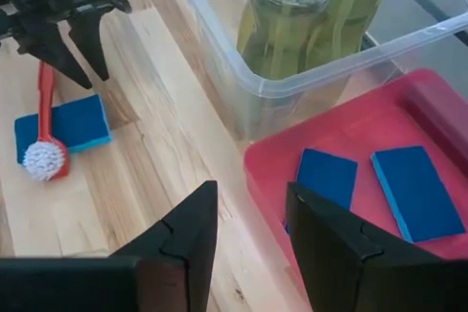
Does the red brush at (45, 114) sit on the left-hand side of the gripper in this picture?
Yes.

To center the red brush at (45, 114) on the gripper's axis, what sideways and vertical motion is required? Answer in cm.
It's 23.4 cm left and 5.0 cm down in the gripper's frame.

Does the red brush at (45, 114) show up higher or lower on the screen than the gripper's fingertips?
In the image, the red brush at (45, 114) appears higher than the gripper's fingertips.

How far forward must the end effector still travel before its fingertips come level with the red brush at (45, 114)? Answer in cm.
It's 27.4 cm.

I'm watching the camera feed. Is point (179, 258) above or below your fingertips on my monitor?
In the photo, point (179, 258) is below the fingertips.

